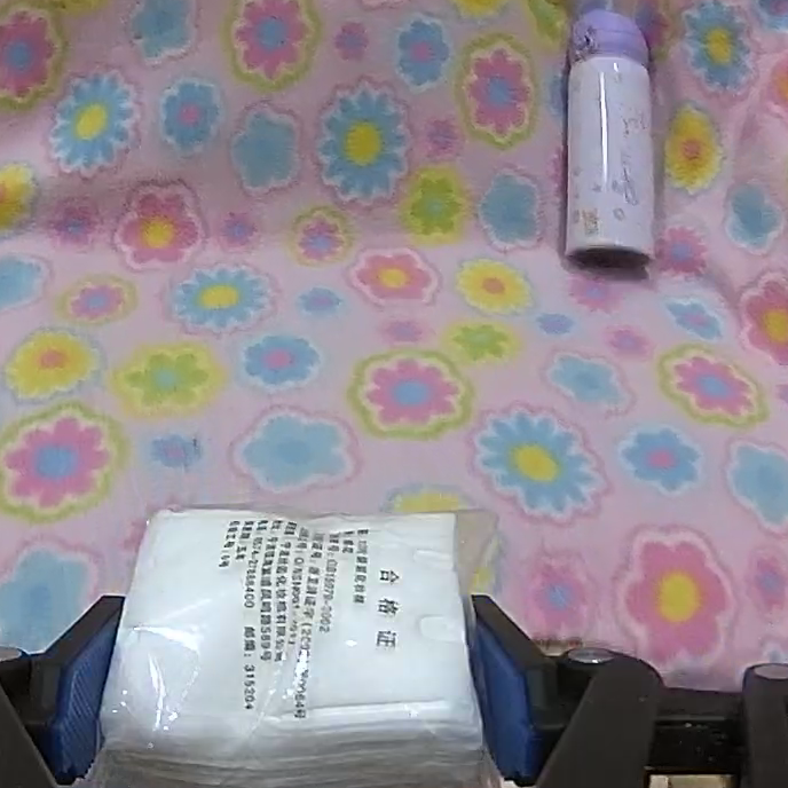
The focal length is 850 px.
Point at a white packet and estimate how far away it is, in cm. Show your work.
Pixel: (293, 655)
Edges: (112, 657), (468, 659)
Size in the image = √((468 − 112)² + (659 − 657)²) = 356 px
Real size ≈ 5.3 cm
Distance from the camera = focal length × real size / size in the image = 850 × 5.3 / 356 = 12.7 cm
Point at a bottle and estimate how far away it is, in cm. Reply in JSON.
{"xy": [608, 139], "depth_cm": 53.9}
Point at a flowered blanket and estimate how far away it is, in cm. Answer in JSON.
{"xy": [293, 219], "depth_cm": 57.8}
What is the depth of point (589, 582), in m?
0.35
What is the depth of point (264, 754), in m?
0.12
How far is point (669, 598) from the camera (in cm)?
34.2
